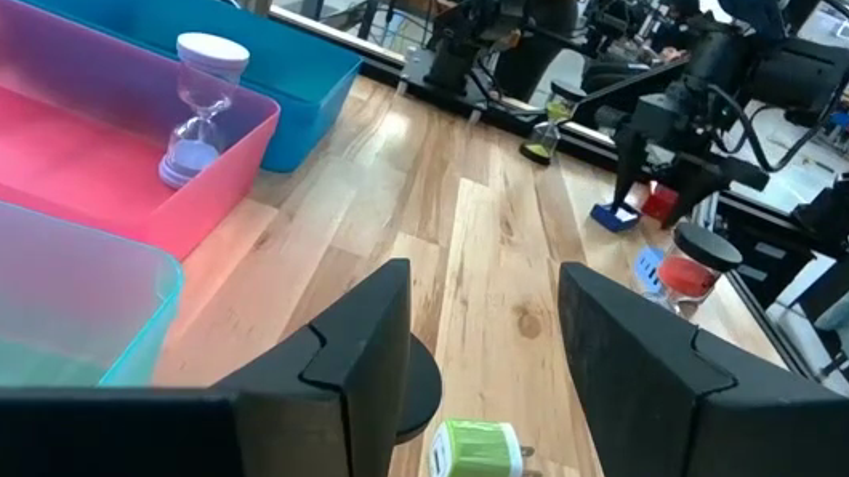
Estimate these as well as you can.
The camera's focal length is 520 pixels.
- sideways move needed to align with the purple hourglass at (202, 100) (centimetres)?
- left by 16.8 cm
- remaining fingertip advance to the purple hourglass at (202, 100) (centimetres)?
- 25.4 cm
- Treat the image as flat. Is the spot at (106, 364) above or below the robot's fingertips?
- below
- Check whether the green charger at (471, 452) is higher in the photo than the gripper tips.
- no
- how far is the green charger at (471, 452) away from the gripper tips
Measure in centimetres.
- 16.1 cm
